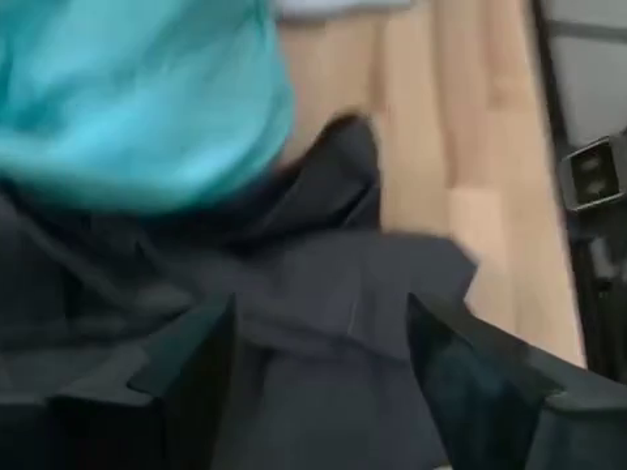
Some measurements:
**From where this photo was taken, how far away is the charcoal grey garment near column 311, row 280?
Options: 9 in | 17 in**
9 in

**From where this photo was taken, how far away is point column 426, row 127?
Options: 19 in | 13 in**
13 in

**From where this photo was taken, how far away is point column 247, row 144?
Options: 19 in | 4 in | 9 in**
9 in

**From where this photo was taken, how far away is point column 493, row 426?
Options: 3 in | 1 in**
3 in

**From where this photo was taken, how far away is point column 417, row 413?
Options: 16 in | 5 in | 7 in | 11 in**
11 in

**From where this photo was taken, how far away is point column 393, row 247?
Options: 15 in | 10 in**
10 in

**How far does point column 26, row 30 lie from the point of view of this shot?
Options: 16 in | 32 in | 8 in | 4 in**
8 in

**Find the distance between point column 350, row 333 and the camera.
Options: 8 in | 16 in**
8 in

